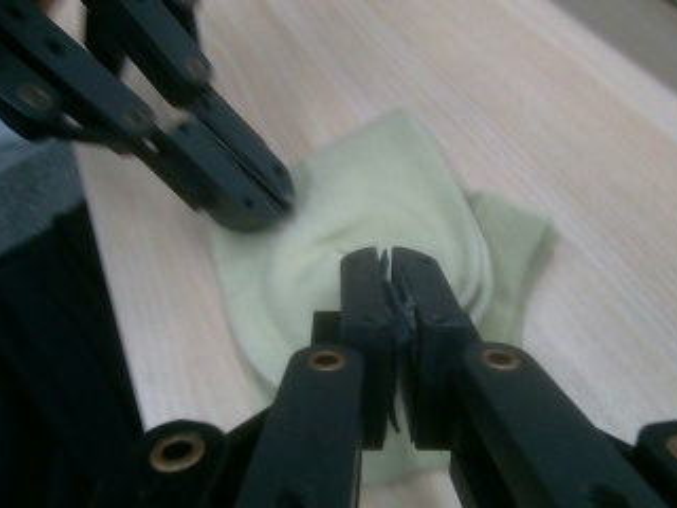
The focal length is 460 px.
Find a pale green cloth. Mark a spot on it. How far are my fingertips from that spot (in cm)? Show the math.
Where the fingertips would meet: pixel (378, 280), depth ≈ 11.2 cm
Pale green cloth: pixel (381, 200), depth ≈ 14.4 cm
Ahead = object depth - fingertip depth = 14.4 - 11.2 = 3.2 cm
Right of the fingertips ≈ 0.4 cm
Down from the fingertips ≈ -2.3 cm
Straight-line distance = sqrt(ahead^2 + right^2 + down^2) = sqrt(3.2^2 + 0.4^2 + (-2.3)^2) = 4.0 cm
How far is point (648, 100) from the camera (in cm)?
16.1
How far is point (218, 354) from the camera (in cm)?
14.6
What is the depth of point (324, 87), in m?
0.19
